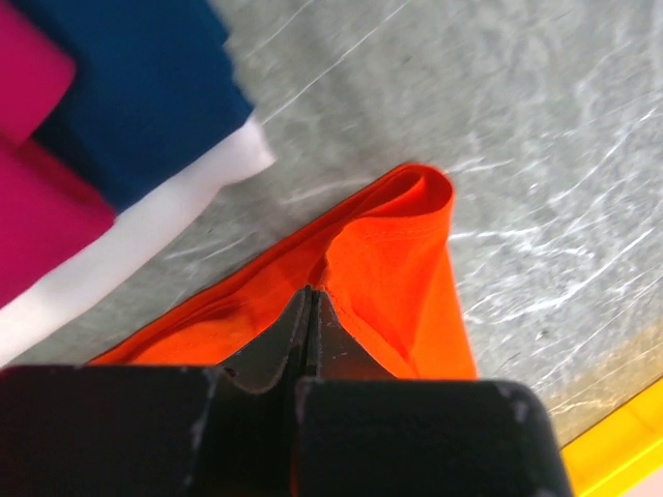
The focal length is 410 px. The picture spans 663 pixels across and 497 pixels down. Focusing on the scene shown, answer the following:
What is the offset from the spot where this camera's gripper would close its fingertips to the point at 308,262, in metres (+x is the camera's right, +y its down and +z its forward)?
(-0.005, -0.012, 0.049)

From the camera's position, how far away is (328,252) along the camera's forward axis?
19.0cm

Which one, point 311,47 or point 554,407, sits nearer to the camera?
point 311,47

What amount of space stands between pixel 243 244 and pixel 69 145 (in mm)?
100

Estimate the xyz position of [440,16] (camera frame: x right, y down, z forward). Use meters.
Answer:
(0.045, -0.095, 0.163)

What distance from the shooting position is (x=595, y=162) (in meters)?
0.255

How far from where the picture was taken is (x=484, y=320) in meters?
0.309

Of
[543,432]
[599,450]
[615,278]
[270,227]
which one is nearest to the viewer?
[543,432]

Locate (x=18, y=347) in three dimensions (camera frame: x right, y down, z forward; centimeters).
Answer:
(-9.9, 3.1, 12.8)

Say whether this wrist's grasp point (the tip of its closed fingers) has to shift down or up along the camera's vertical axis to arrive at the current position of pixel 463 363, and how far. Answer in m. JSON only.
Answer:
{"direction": "down", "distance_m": 0.071}

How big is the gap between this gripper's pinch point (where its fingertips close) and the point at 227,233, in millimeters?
56

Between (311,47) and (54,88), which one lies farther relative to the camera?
(311,47)

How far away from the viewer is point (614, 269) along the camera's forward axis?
0.351 meters

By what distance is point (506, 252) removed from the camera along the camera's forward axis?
271 millimetres

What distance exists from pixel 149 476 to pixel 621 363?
2.050 ft

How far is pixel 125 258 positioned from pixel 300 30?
3.94 inches

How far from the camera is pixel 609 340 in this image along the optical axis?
17.39 inches

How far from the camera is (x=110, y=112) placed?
93mm

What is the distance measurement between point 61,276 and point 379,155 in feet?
0.441

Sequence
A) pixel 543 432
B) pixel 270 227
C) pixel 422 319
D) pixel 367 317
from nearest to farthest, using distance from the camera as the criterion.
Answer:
pixel 543 432 → pixel 270 227 → pixel 367 317 → pixel 422 319

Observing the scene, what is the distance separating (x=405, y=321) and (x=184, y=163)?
16.4 centimetres

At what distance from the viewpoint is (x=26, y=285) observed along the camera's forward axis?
0.093 m

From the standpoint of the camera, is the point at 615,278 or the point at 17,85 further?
the point at 615,278

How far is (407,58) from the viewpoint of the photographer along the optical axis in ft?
0.548

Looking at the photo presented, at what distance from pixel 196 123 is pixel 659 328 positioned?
0.593 metres

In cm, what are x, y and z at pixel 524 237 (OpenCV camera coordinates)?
(13.0, -0.9, 27.0)

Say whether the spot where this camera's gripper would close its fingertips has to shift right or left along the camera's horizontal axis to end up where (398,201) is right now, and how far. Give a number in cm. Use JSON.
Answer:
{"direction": "right", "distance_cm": 3.9}
